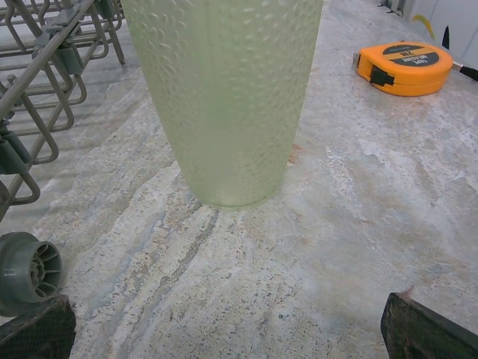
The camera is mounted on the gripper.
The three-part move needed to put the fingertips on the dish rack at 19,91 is 3.5 inches to the left, 2.1 inches up and 2.6 inches forward.
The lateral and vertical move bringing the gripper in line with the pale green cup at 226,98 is 0.0 inches to the left and 2.1 inches up.
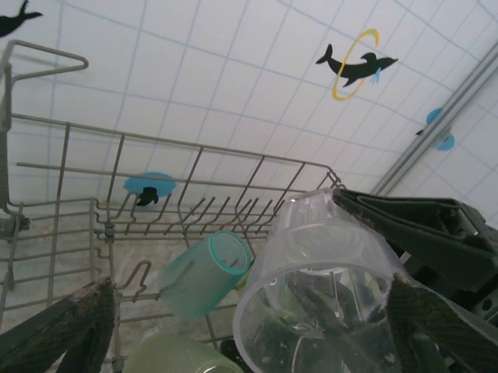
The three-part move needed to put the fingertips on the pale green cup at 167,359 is 2.7 inches to the left, 6.5 inches down and 3.4 inches forward.
